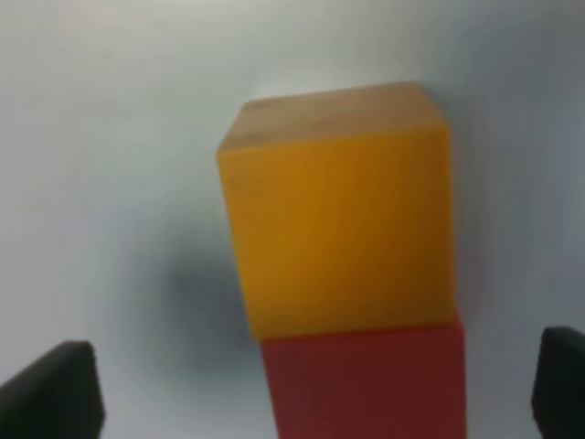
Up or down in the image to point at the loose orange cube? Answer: up
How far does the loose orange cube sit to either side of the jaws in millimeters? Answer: 6 millimeters to the right
